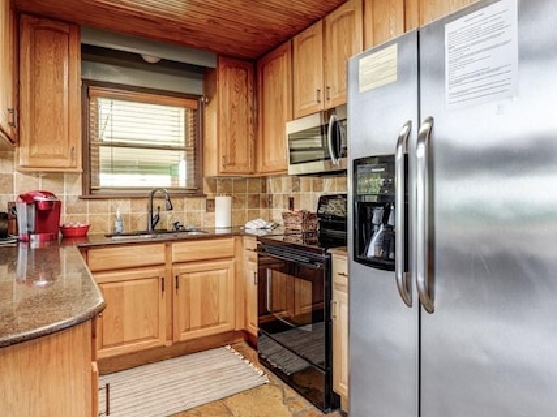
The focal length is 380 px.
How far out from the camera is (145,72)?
305 cm

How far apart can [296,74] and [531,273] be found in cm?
217

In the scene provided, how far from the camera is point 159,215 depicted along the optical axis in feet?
10.2

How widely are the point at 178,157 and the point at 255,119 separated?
77 centimetres

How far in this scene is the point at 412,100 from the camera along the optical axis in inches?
52.0

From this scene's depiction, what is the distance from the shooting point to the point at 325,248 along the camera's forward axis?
2105 millimetres

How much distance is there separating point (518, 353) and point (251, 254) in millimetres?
1968

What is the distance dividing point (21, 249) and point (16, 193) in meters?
0.81

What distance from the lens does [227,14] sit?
2.43 metres

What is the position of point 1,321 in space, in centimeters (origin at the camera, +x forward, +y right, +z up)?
(83, -62, -25)

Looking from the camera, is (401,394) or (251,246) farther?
(251,246)

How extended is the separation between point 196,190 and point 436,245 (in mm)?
2450

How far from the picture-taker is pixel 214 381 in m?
2.43

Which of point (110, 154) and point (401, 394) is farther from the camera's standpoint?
point (110, 154)

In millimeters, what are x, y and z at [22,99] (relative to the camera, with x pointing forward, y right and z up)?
(2357, -1691, 721)

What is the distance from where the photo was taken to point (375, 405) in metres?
1.52

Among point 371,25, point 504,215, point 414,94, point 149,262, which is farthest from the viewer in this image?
point 149,262

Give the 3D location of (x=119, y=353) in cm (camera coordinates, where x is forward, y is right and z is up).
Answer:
(249, -105, -95)

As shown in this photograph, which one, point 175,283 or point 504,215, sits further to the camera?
point 175,283

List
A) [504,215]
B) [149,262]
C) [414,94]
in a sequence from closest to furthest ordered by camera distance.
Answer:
1. [504,215]
2. [414,94]
3. [149,262]

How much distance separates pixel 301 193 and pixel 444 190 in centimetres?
202

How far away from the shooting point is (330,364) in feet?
6.84

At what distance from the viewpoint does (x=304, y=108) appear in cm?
269
